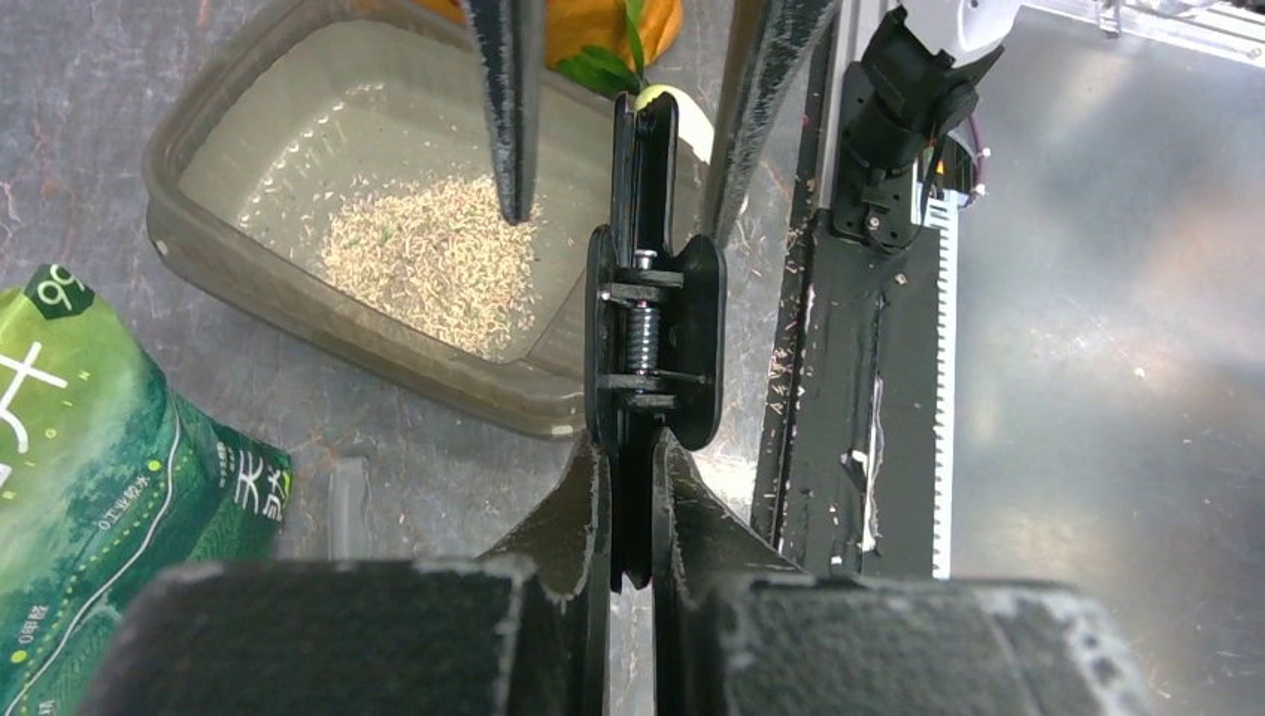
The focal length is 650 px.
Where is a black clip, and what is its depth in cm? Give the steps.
Location: (657, 290)
Opposite edges: (587, 341), (722, 343)
Size in the image = sqrt((722 - 587)**2 + (343 - 341)**2) = 135 px
True size ~ 2.4 cm
Depth = focal length * true size / size in the image = 650 * 2.4 / 135 = 11.6 cm
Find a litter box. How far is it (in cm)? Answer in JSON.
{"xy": [322, 126], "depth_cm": 52.4}
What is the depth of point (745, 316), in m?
0.522
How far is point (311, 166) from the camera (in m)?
0.512
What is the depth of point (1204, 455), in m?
0.528
